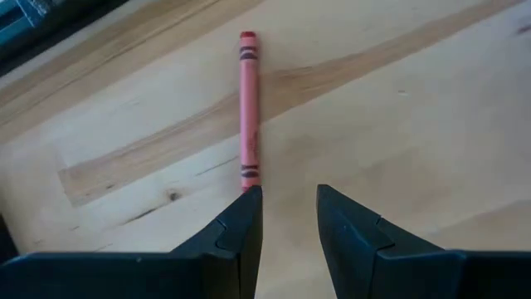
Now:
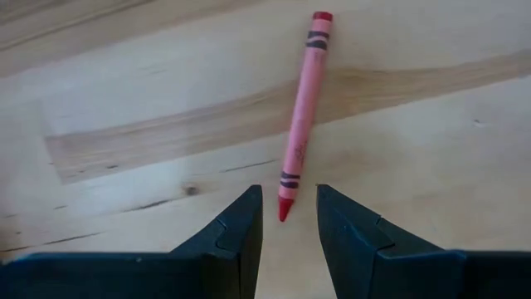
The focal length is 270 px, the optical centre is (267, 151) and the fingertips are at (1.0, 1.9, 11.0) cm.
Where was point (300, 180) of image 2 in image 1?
[258, 169]
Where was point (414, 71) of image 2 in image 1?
[335, 61]
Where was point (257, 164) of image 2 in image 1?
[222, 163]
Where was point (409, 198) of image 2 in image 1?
[359, 169]
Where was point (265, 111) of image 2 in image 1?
[220, 118]
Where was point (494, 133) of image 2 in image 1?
[420, 99]
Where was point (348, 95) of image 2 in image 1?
[285, 92]
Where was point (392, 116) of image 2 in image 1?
[327, 101]
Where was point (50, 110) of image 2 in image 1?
[60, 150]
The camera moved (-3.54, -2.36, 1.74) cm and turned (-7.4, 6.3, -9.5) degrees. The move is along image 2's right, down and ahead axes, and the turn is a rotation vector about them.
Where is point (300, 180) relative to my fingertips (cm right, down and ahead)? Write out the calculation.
In image 1: (258, 169)
Lens distortion: small
Without the rotation = (258, 169) rotated by (7.4, -6.3, 9.5) degrees = (228, 130)
Parallax in x = 228 - 300 = -72 px
Pixels from centre = 228 - 267 = -39 px
Depth = (focal length · move right - pixels from centre · move ahead) / parallax = (270 · (-3.54) - (-39) · 1.74) / (-72) = (-955.8 - (-67.86)) / (-72) = -887.94 / (-72) = 12.3 cm
Right of the camera = (x - centre x) · depth / focal length = (300 - 267) · 12.3 / 270 = 1.5 cm
Down from the camera = (y - centre y) · depth / focal length = (180 - 151) · 12.3 / 270 = 1.3 cm
Offset = (right, down, depth) - fingertips = (1.5, 1.3, 12.3) - (1.0, 1.9, 11.0) = (0.5, -0.6, 1.3) cm
Would the fingertips close on that exact spot? maybe
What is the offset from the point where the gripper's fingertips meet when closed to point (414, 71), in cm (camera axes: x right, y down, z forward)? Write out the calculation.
In image 1: (335, 61)
Lens distortion: small
Without the rotation = (335, 61) rotated by (7.4, -6.3, 9.5) degrees = (324, 34)
Parallax in x = 324 - 414 = -90 px
Pixels from centre = 324 - 267 = 57 px
Depth = (focal length · move right - pixels from centre · move ahead) / parallax = (270 · (-3.54) - 57 · 1.74) / (-90) = (-955.8 - 99.18) / (-90) = -1054.98 / (-90) = 11.7 cm
Right of the camera = (x - centre x) · depth / focal length = (414 - 267) · 11.7 / 270 = 6.4 cm
Down from the camera = (y - centre y) · depth / focal length = (71 - 151) · 11.7 / 270 = -3.5 cm
Offset = (right, down, depth) - fingertips = (6.4, -3.5, 11.7) - (1.0, 1.9, 11.0) = (5.4, -5.4, 0.7) cm
Would the fingertips close on that exact spot? no
